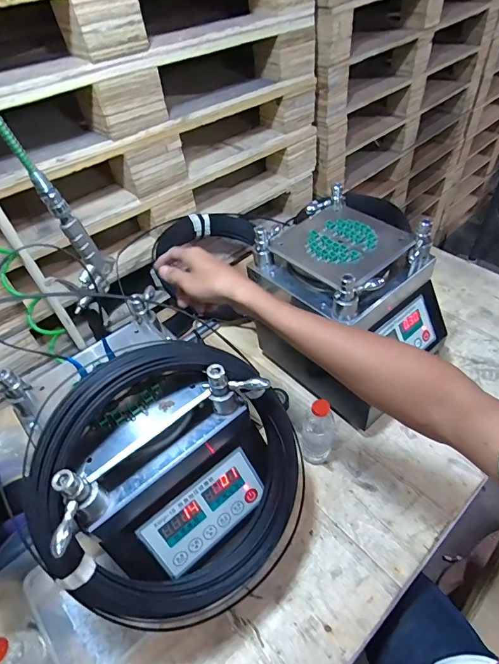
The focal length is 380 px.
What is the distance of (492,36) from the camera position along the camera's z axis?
1434 millimetres

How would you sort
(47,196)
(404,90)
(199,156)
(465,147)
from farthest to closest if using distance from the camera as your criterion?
(465,147) > (404,90) > (199,156) > (47,196)

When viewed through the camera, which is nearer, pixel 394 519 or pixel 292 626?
pixel 292 626

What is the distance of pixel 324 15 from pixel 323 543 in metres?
1.162

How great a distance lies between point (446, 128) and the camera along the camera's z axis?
1.648m

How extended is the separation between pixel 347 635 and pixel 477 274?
826 millimetres

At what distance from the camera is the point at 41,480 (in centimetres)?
37.0

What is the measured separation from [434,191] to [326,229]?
63.79 inches

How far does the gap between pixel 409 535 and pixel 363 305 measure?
0.352m

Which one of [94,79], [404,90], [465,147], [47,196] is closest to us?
[47,196]

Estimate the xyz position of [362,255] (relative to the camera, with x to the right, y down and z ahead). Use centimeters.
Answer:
(17.1, -11.3, 57.6)

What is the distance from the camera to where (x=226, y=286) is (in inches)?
17.57

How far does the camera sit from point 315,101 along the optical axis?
1121mm

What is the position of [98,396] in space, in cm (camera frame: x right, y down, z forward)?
(-15.6, 6.9, 40.6)

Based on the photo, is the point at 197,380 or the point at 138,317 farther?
the point at 138,317

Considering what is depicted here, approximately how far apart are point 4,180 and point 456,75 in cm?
161.2

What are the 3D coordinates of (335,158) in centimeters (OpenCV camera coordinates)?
(27.5, -54.2, 124.4)

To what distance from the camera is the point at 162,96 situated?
2.742ft

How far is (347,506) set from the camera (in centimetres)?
58.1

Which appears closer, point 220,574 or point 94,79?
point 220,574

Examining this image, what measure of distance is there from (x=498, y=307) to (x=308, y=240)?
0.527 meters

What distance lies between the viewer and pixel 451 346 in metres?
0.779

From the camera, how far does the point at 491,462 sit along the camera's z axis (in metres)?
0.296
